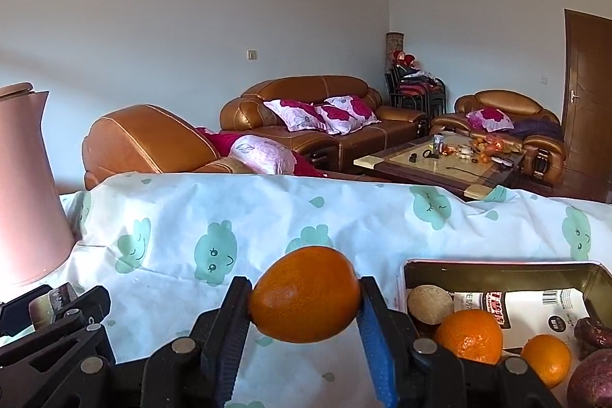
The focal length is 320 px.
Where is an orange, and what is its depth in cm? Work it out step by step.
Pixel: (307, 298)
Edges: (252, 320), (355, 274)
Apparent size = √((355 - 252)² + (320 - 274)²) = 113 px
Real size ≈ 3.9 cm
Distance = focal length × real size / apparent size = 320 × 3.9 / 113 = 11.0 cm
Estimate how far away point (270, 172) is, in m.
1.297
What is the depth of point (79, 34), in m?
1.540
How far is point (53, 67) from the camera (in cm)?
148.3
